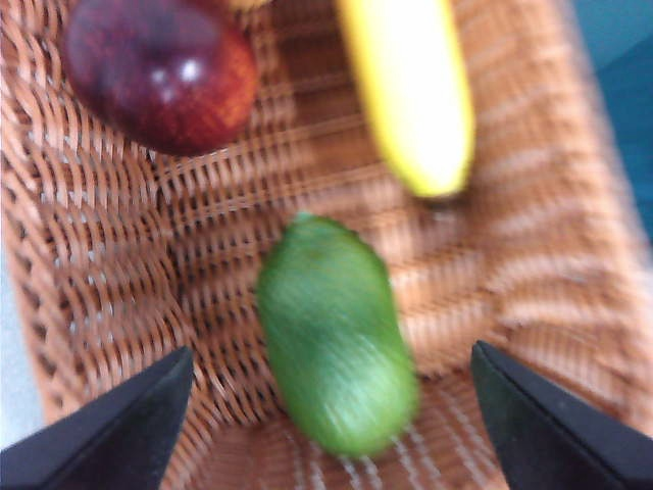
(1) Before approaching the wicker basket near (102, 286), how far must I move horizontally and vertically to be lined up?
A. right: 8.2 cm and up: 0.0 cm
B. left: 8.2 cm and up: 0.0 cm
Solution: B.
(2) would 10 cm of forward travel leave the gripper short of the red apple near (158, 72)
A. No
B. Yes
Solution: A.
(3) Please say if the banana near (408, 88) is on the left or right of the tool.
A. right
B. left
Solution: A.
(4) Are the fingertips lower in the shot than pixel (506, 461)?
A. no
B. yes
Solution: A.
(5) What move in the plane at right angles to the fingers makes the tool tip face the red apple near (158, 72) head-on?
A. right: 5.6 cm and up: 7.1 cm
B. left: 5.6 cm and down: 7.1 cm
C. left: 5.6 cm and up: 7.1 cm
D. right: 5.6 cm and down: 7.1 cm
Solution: C.
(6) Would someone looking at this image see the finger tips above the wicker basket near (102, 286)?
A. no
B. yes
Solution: A.
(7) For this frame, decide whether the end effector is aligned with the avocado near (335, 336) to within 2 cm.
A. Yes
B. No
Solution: A.
